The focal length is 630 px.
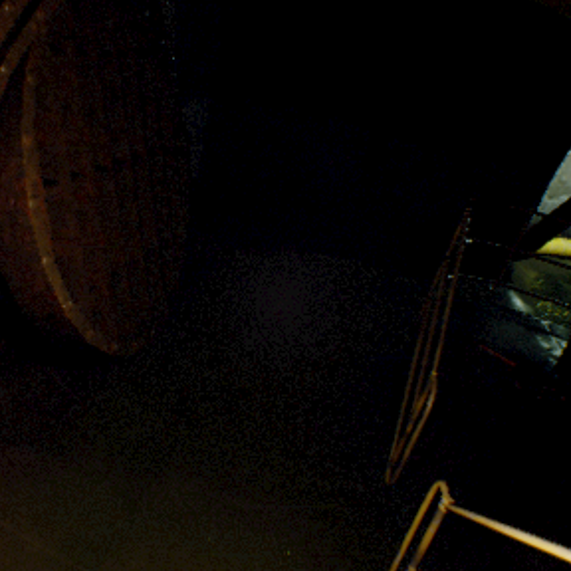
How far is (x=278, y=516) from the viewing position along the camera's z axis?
4.89 metres

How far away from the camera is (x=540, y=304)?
1190 cm

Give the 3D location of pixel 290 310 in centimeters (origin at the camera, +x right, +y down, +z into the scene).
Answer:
(3, 29, 839)

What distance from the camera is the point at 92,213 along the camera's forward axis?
3.83 metres

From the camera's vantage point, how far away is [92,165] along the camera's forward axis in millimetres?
3763

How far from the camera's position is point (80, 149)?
371 centimetres

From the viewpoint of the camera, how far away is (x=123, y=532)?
4.23 metres

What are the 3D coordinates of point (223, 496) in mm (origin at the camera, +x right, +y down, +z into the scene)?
(-493, 1557, 4868)

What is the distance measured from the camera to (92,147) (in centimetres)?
376

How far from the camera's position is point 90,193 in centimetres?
379

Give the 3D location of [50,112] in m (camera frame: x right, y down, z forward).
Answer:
(-1.31, -0.97, 3.35)

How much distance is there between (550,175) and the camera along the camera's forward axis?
10689 mm
